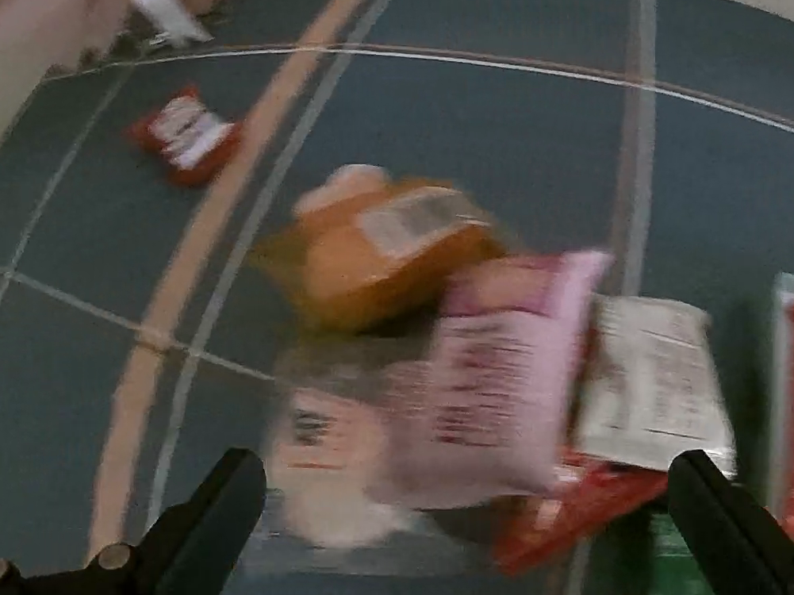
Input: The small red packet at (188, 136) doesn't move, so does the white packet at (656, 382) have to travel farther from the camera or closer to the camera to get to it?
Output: farther
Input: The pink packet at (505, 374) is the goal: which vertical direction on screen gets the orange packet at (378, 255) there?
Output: down
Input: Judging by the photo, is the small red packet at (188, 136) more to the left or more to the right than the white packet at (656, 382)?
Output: left
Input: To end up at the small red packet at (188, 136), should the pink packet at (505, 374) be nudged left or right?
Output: left
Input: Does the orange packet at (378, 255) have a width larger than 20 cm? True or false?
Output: false
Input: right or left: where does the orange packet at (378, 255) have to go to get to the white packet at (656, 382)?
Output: right
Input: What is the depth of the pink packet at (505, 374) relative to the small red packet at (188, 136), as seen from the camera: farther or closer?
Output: closer
